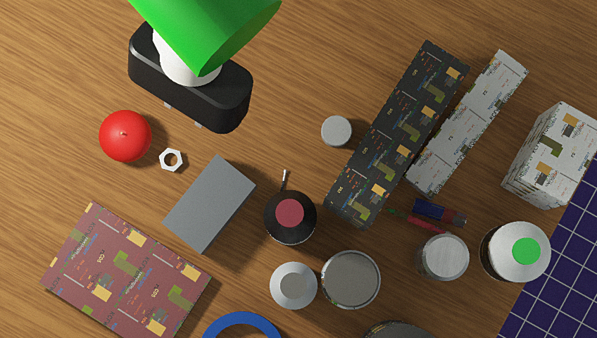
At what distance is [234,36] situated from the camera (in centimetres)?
134.1

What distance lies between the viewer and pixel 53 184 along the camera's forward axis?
1.812m

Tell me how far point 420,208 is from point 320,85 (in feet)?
0.631

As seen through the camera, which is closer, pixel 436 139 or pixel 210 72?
pixel 210 72

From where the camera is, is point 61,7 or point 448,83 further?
point 61,7

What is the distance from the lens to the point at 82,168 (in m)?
1.813

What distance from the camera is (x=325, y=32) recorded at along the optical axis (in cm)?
182.5

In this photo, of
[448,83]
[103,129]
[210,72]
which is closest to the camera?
[210,72]

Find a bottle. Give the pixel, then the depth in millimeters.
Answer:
[293,285], 1668 millimeters

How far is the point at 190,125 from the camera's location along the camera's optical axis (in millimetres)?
1817

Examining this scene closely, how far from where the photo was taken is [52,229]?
180.8cm

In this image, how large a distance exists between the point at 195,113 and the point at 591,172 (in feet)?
4.551

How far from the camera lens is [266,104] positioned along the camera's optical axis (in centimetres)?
181.9

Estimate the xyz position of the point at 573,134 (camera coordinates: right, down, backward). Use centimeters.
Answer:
(30.4, -3.9, -165.6)

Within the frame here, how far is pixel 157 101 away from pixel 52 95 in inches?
5.03

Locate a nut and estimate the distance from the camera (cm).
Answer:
[179, 160], 180.0 cm

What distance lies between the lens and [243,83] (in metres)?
1.477

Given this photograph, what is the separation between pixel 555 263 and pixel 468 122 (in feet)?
3.288

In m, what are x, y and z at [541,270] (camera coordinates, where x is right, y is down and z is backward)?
(0.273, 0.114, -1.686)
